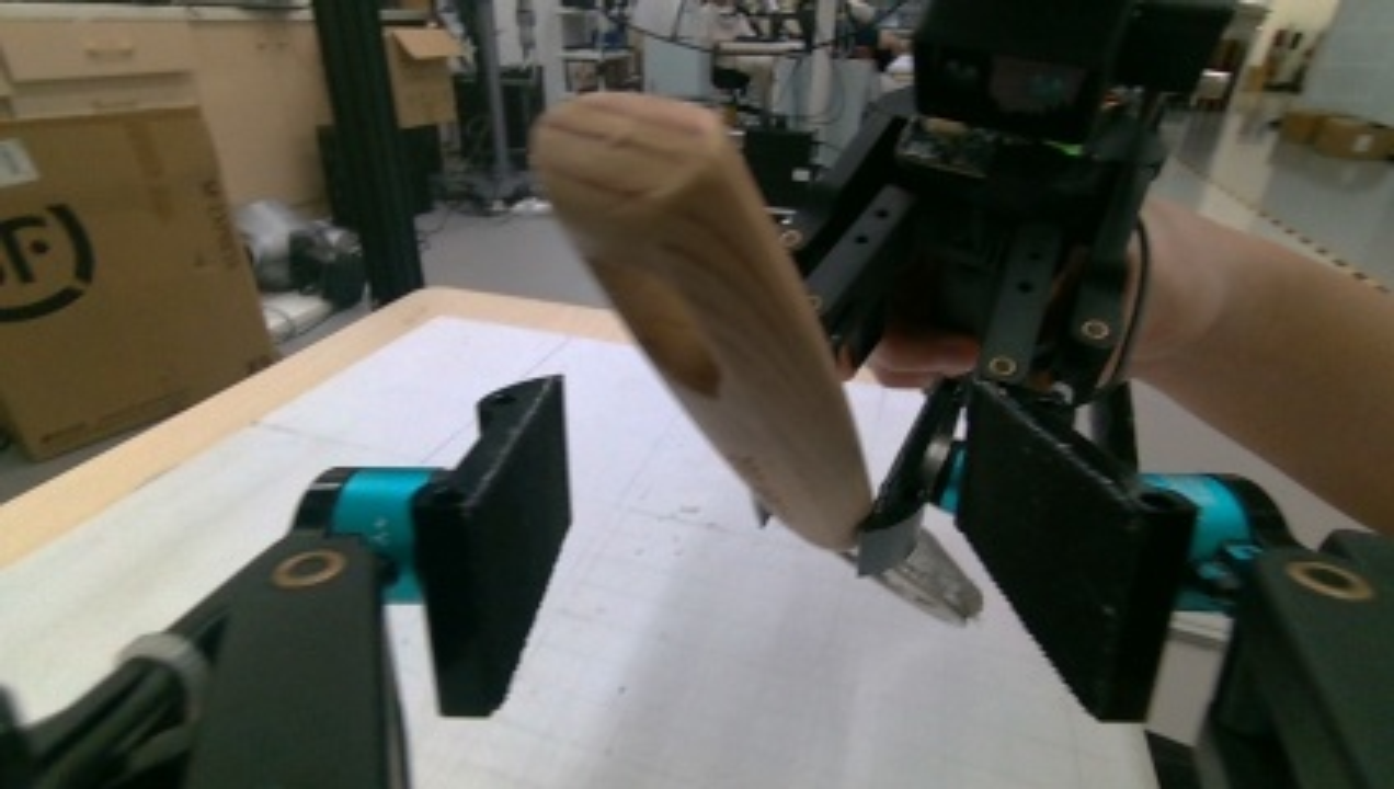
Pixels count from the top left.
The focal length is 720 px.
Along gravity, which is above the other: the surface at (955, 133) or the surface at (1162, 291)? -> the surface at (955, 133)
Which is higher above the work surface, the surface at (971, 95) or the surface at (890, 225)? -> the surface at (971, 95)
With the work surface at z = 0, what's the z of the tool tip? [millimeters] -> about 186 millimeters
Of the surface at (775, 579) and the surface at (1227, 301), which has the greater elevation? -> the surface at (1227, 301)
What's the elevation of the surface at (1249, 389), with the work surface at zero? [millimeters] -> about 131 millimeters
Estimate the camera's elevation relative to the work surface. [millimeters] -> about 247 millimeters
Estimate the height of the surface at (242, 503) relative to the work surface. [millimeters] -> about 0 millimeters
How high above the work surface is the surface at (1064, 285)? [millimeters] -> about 184 millimeters
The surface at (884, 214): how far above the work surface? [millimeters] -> about 200 millimeters
